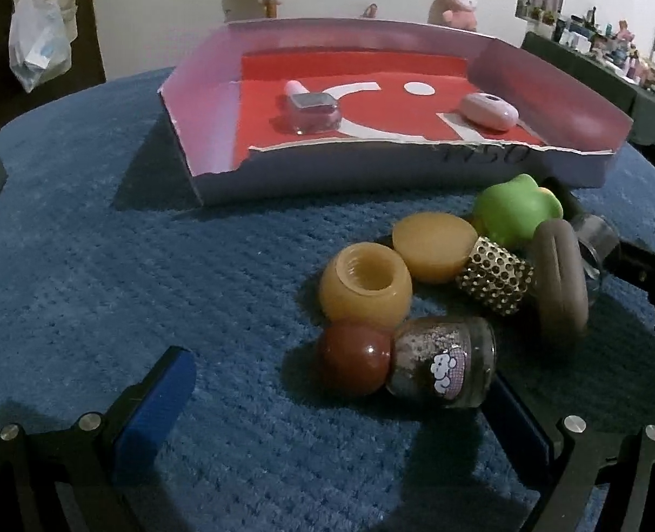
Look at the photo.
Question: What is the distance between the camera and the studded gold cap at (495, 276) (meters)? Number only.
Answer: 0.117

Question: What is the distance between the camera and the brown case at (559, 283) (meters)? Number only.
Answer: 0.095

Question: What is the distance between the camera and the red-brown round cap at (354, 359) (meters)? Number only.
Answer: 0.095

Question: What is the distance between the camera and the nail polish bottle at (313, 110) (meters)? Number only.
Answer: 0.212

